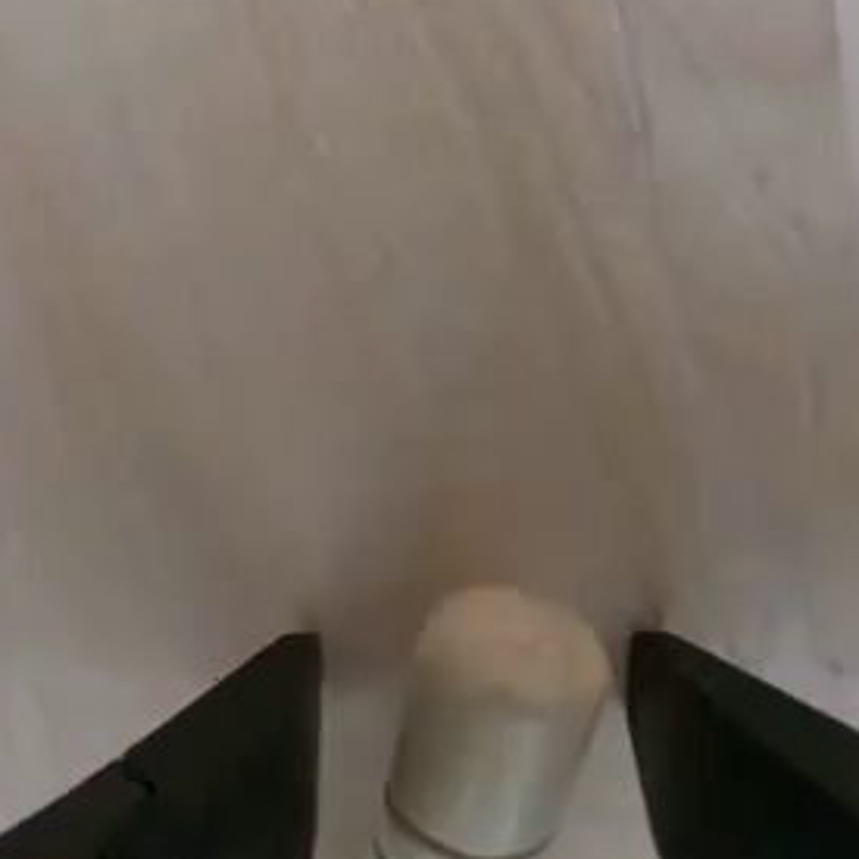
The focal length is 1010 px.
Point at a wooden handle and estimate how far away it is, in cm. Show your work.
Location: (510, 682)
Edge pixels: (386, 813), (541, 850)
Apparent span = √((541 − 386)² + (850 − 813)²) = 159 px
Real span ≈ 1.7 cm
Distance from the camera = focal length × real span ÷ apparent span = 1010 × 1.7 ÷ 159 = 10.8 cm
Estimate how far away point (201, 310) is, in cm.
10.2
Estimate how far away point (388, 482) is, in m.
0.108
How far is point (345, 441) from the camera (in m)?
0.106
